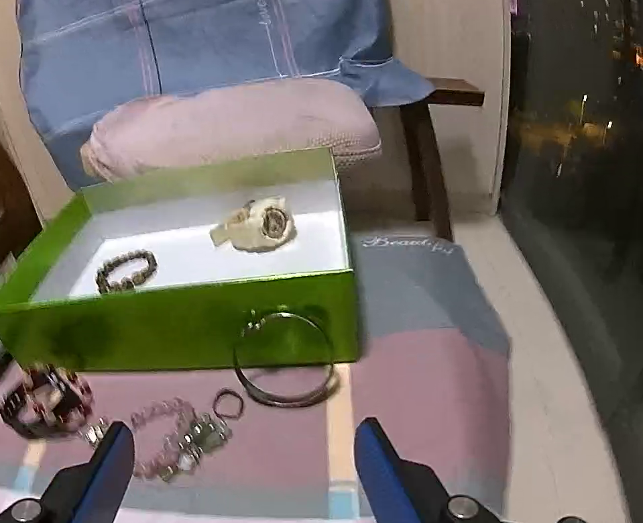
[request] does pixel <37, 230> exceed 160 millimeters in distance from the camera
[reply] yes
[request] At which pixel can you see a pink cushion, and how far away, in millimetres?
[reply] <233, 130>, 455 millimeters
[request] How far away from the viewer does pixel <248, 129> sit (millimetres)?
[reply] Its depth is about 449 millimeters.
[request] Check whether the camera can see a cream watch.
[reply] yes
[request] What is the distance between the camera and the green box at <173, 328> (millimetres)?
[reply] Its depth is about 241 millimeters.
